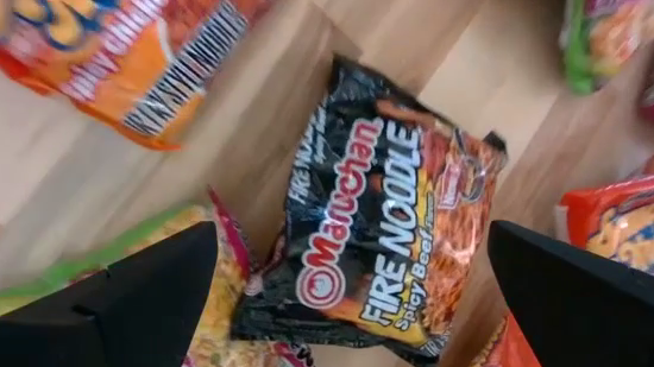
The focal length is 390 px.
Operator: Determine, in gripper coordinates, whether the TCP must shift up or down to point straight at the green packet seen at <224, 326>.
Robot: In the gripper frame, the vertical direction toward the green packet seen at <224, 326> is down.
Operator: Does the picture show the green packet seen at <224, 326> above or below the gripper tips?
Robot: The green packet seen at <224, 326> appears below the gripper tips in the picture.
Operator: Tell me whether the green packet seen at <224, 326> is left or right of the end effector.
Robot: That's left.
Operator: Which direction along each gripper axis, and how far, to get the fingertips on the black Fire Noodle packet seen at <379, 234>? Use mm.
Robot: Measured from the fingertips in gripper coordinates, the black Fire Noodle packet seen at <379, 234> lies 19 mm right, 34 mm down and 63 mm forward.
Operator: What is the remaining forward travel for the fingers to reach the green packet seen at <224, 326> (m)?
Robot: About 0.04 m.
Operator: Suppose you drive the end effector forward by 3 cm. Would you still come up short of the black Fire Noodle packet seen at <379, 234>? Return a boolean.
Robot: true
